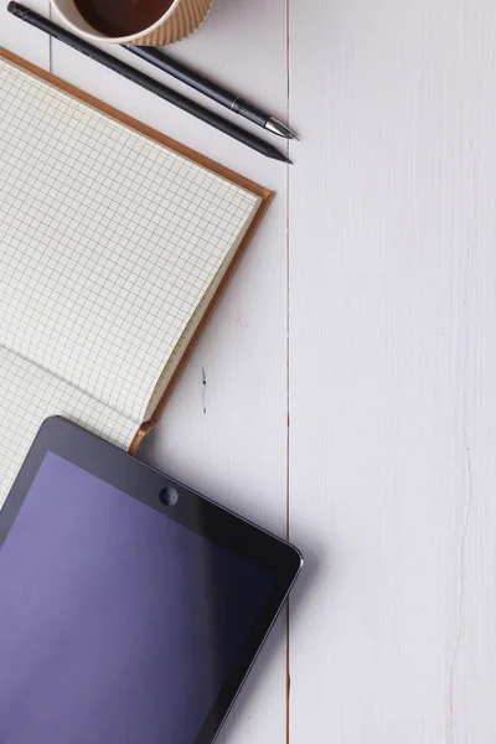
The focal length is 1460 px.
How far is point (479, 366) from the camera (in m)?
0.823
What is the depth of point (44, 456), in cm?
84.4
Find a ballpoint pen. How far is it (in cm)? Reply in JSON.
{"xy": [211, 89], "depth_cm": 83.3}
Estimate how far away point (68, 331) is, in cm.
84.1
